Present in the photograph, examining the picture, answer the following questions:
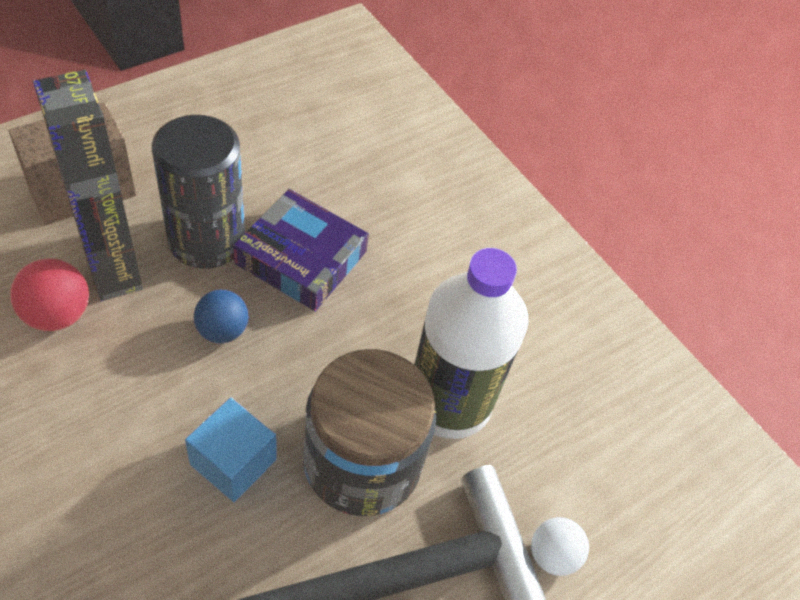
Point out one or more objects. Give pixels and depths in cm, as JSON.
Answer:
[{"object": "bottle", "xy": [471, 342], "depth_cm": 58.3}, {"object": "box", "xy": [90, 180], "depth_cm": 61.3}]

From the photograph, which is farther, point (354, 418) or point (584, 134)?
point (584, 134)

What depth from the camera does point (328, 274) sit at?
0.730 meters

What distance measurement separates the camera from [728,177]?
188.5 centimetres

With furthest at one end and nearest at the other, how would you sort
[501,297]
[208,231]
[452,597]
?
[208,231], [452,597], [501,297]

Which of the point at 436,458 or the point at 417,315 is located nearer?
the point at 436,458

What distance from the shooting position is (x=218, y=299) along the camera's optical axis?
68.7 cm

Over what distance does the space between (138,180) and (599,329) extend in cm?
43.2

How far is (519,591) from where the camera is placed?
0.601m

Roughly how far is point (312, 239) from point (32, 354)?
240 mm

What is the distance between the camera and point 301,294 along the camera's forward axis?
0.733m

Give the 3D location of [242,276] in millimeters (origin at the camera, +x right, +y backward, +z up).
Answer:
(-134, -754, 20)

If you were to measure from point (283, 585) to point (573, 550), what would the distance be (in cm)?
20.2

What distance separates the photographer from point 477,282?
55.7 cm

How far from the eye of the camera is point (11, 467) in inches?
25.10

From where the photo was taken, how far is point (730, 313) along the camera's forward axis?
167.8cm

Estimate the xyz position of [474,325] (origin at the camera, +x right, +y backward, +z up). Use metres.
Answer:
(0.049, -0.578, -0.017)
